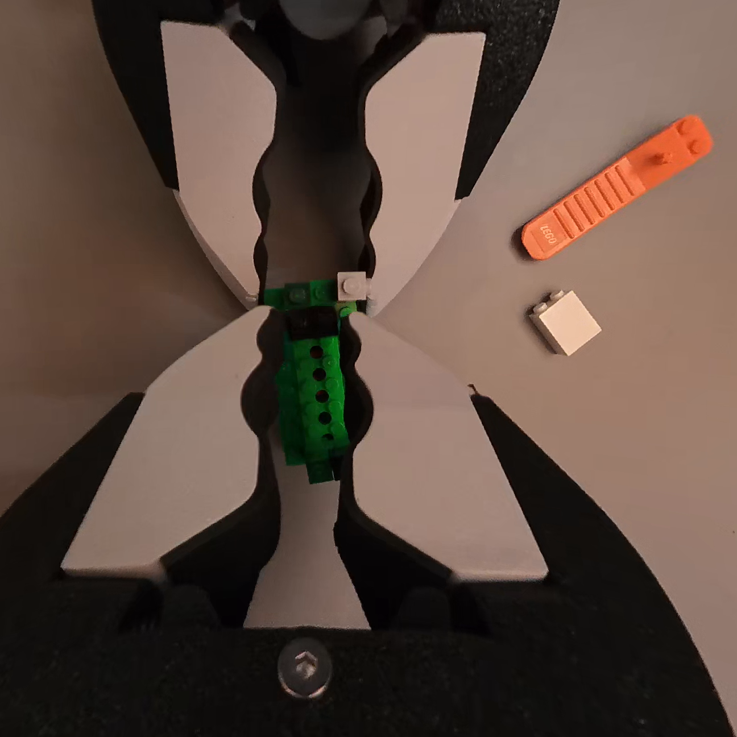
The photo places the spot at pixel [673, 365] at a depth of 20.0 centimetres.
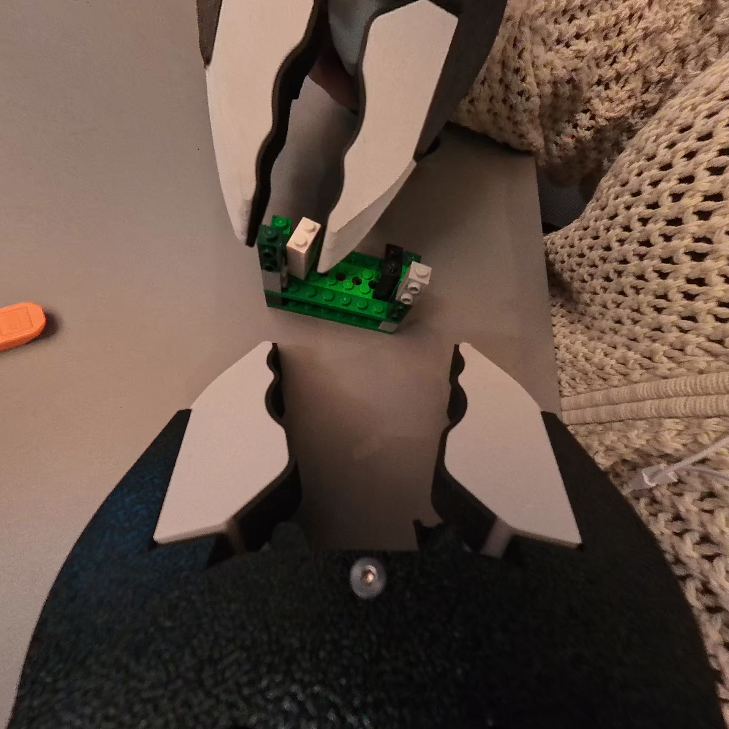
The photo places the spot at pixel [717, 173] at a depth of 11.9 centimetres.
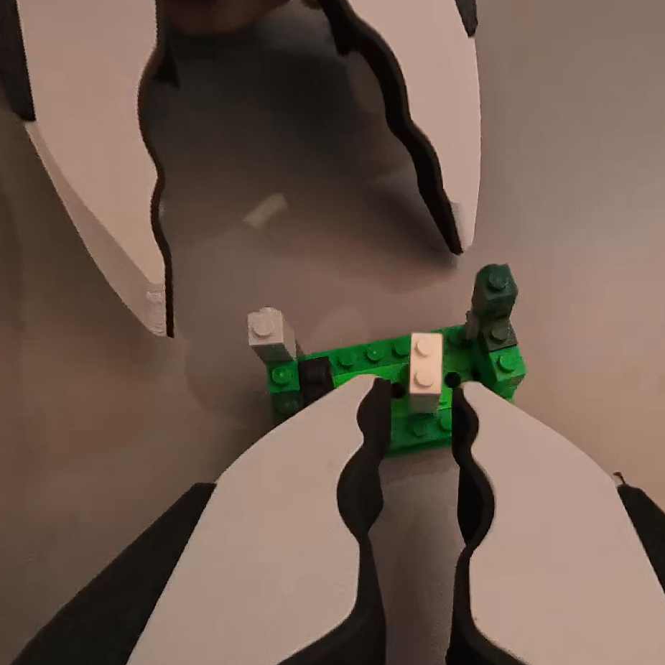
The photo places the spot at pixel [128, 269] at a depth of 15.9 centimetres.
